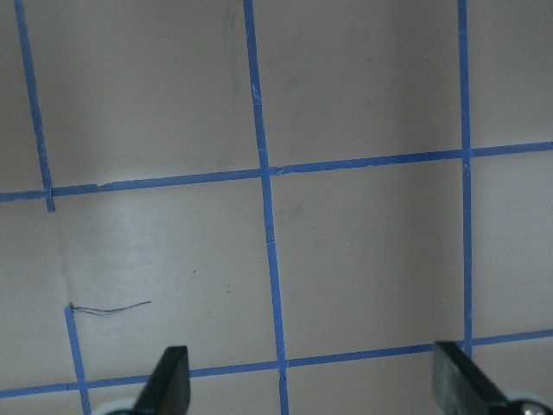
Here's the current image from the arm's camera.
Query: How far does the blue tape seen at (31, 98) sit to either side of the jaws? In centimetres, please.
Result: Roughly 28.6 cm to the left.
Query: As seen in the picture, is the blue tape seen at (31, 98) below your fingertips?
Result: No.
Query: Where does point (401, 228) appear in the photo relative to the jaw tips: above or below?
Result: Point (401, 228) appears above the jaw tips in the photo.
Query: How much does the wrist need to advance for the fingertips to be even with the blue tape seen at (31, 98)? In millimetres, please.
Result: Around 293 mm forward.
